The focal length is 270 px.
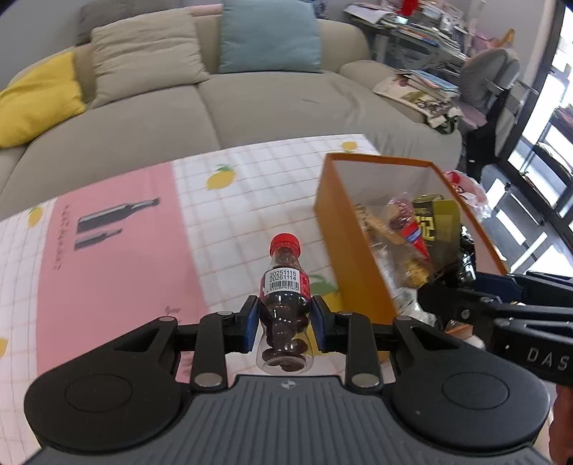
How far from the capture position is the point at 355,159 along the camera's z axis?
0.403m

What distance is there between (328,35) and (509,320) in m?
1.476

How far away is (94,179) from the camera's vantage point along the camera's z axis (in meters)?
0.478

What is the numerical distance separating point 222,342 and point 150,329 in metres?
0.027

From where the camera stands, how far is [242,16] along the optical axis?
81.7 centimetres

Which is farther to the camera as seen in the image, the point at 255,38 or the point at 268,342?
the point at 255,38

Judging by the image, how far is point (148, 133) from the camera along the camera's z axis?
590mm

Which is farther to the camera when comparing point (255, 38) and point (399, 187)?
point (255, 38)

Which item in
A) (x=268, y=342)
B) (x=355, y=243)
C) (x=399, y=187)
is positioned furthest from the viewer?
(x=399, y=187)

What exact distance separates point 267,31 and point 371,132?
65.0 centimetres

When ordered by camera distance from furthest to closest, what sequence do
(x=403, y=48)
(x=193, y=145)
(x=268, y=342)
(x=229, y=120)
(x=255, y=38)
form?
(x=403, y=48) > (x=255, y=38) > (x=229, y=120) > (x=193, y=145) > (x=268, y=342)

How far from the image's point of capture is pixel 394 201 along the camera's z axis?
1.419 feet

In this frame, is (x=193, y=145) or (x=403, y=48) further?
(x=403, y=48)

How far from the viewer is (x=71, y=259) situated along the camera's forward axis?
1.125 ft

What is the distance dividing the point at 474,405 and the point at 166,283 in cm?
37.5

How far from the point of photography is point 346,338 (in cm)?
9.8

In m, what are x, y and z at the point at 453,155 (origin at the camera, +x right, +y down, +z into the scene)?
(0.729, -0.370, 0.967)

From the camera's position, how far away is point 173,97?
2.390 ft

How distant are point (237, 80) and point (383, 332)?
1005mm

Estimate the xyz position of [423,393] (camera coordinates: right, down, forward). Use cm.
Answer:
(3.3, 3.7, 5.0)

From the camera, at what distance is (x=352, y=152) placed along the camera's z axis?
62.3 centimetres

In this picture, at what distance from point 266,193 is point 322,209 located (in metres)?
0.117

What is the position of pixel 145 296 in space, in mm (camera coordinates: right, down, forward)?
(-198, 80, 329)
